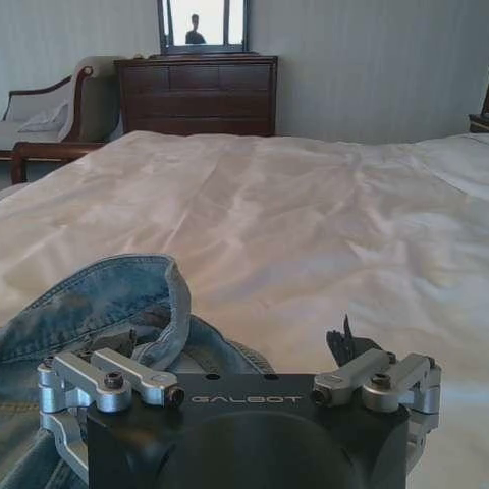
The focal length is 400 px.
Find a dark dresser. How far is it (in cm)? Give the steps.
Location: (196, 94)
Endpoints: (119, 92), (275, 95)
Size in pixels = √((275 - 119)² + (95 - 92)²) = 156 px
Actual size ≈ 113.9 cm
Distance = focal length × actual size / size in pixels = 400 × 113.9 / 156 = 292.1 cm
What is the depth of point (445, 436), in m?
0.34
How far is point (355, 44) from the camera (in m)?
3.00
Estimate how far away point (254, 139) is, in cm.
145.2
